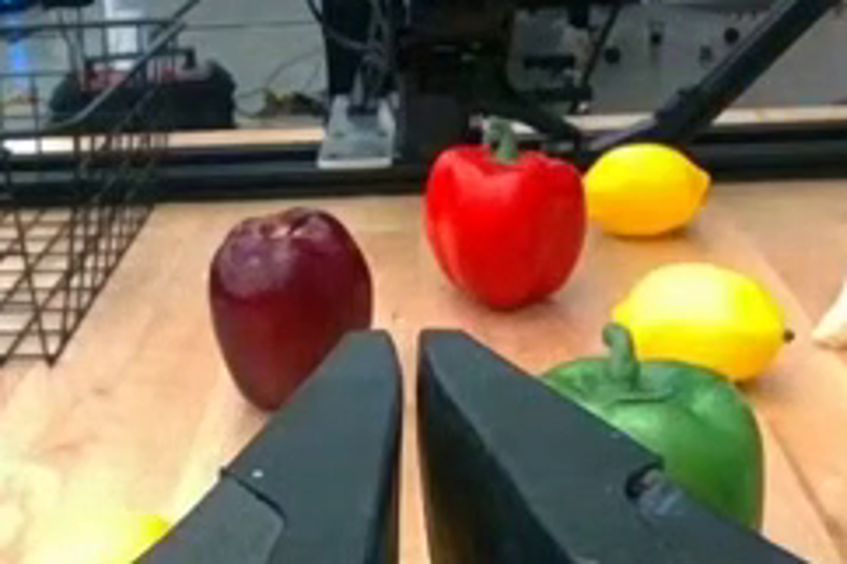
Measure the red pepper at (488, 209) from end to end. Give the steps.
Real size ≈ 8.3 cm
Edge pixels: (432, 174), (574, 264)
Apparent size = √((574 − 432)² + (264 − 174)²) = 168 px
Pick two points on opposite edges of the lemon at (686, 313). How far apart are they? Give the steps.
Real size ≈ 6.5 cm
Edge pixels: (624, 299), (780, 336)
Apparent size = √((780 − 624)² + (336 − 299)²) = 160 px
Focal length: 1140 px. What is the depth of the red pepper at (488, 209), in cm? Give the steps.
Distance = focal length × real size ÷ apparent size = 1140 × 8.3 ÷ 168 = 56.3 cm
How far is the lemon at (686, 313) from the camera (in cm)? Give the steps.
Distance = focal length × real size ÷ apparent size = 1140 × 6.5 ÷ 160 = 46.3 cm
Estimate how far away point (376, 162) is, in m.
0.762
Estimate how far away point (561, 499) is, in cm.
7.2
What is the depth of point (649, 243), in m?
0.645
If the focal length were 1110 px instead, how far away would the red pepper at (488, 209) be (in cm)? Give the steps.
Distance = focal length × real size ÷ apparent size = 1110 × 8.3 ÷ 168 = 54.8 cm
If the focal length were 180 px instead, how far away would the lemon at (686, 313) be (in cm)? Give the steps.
Distance = focal length × real size ÷ apparent size = 180 × 6.5 ÷ 160 = 7.3 cm
